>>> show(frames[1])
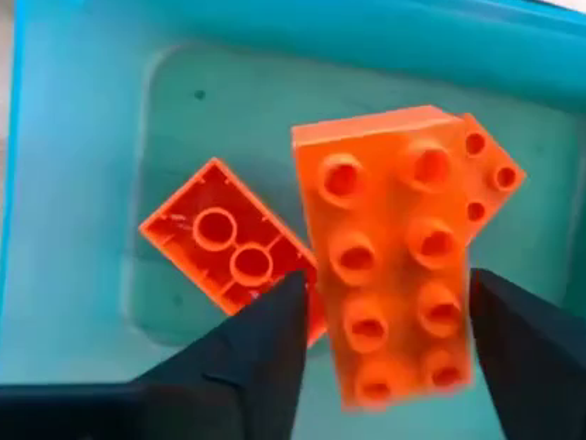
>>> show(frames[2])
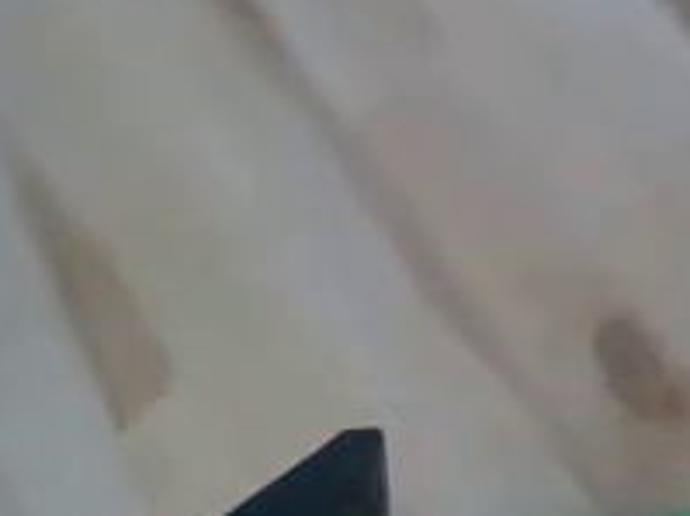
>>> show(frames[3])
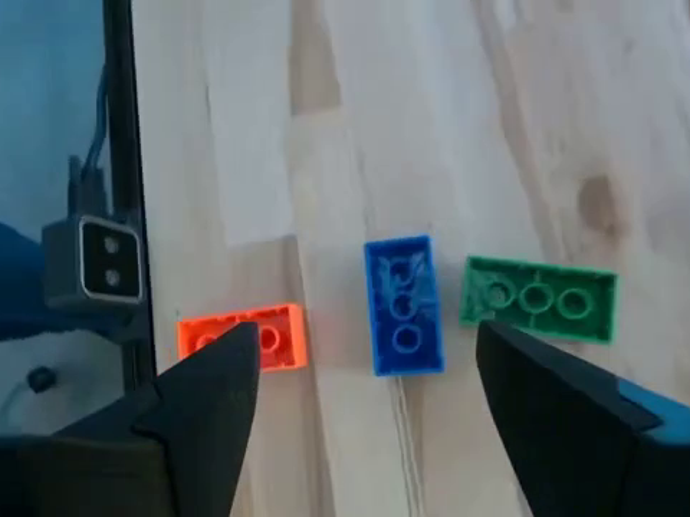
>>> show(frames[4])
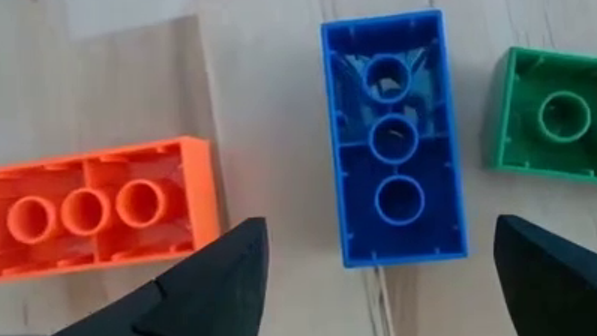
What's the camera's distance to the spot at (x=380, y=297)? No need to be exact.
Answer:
15 centimeters
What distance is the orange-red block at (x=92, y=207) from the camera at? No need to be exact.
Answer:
14 centimeters
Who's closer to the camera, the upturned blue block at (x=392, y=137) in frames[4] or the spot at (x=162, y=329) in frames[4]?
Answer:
the spot at (x=162, y=329) in frames[4]
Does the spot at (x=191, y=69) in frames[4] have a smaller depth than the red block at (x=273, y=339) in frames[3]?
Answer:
yes
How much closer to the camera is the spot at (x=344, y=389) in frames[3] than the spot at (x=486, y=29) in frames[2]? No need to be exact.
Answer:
7 centimeters
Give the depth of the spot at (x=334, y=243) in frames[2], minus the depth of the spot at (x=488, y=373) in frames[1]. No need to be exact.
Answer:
24 centimeters
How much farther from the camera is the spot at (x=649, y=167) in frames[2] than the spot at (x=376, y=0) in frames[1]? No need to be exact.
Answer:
17 centimeters
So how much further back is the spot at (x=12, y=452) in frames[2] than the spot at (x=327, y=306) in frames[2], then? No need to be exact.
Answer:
7 centimeters
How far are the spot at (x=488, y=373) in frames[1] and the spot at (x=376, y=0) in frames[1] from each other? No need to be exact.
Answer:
9 centimeters
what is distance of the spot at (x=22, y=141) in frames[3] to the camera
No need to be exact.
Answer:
134 centimeters
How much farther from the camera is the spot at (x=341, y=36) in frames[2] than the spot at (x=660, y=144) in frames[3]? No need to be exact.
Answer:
10 centimeters
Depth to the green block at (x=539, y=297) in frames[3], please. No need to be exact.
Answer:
21 centimeters
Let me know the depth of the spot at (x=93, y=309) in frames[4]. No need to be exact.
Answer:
16 centimeters
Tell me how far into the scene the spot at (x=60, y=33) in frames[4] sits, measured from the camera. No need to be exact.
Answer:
16 centimeters
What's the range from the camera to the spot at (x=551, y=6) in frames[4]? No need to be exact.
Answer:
14 centimeters
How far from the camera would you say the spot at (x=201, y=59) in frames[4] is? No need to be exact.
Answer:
16 centimeters
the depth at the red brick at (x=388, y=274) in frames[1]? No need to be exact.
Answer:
9 centimeters
